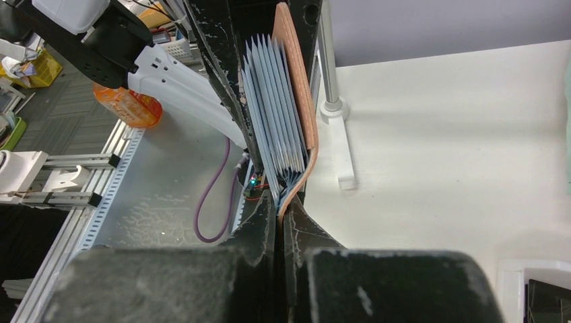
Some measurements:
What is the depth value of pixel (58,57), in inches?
Estimated at 122.6 in.
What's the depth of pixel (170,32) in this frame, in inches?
Approximately 29.6 in.
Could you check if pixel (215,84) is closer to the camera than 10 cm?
No.
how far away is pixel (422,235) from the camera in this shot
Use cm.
About 44.6 cm.
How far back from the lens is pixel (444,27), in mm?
589 mm or so.
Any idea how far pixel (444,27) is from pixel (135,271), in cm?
It's about 71.5 cm.
